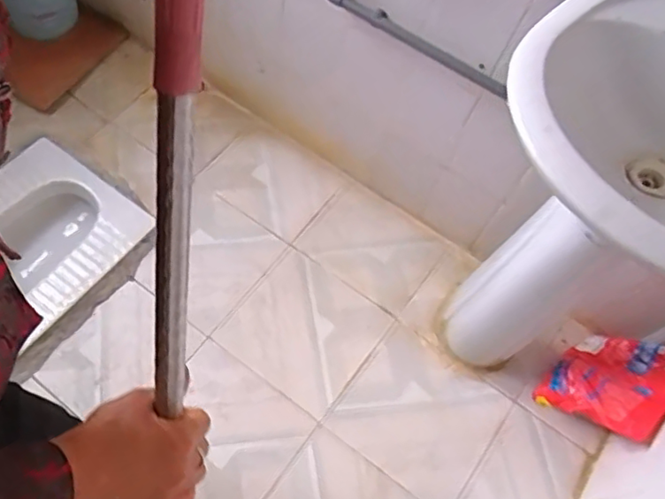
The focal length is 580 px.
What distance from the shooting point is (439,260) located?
1430mm

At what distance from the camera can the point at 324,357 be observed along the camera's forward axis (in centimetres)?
129.1

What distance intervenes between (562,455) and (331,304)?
1.868 feet

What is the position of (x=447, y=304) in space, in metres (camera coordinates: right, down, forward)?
(0.257, 0.129, 1.382)

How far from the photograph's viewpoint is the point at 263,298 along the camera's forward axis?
1.318 m

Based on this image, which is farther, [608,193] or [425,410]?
[425,410]

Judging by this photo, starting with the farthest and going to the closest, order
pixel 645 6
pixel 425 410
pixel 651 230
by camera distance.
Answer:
pixel 425 410
pixel 645 6
pixel 651 230

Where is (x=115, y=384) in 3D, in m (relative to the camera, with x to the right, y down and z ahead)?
(-0.466, 0.289, 1.187)

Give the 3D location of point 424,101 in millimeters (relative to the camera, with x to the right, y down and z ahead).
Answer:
(177, -295, 1220)

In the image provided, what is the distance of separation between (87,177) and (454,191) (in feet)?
2.937

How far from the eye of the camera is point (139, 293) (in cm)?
128.9

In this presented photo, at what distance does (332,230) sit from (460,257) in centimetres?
31.0

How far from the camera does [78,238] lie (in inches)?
52.87

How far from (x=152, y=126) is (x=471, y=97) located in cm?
80.4

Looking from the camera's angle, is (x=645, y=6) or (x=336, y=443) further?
(x=336, y=443)

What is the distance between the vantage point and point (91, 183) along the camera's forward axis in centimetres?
141.9

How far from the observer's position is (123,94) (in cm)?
157.2

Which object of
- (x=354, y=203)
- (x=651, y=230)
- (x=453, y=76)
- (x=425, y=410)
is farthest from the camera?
(x=354, y=203)

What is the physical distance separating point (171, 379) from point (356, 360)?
3.006 feet

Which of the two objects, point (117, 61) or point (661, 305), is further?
point (117, 61)

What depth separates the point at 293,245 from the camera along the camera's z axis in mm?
1430

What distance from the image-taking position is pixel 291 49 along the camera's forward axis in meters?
1.386

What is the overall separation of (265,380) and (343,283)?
0.988 ft
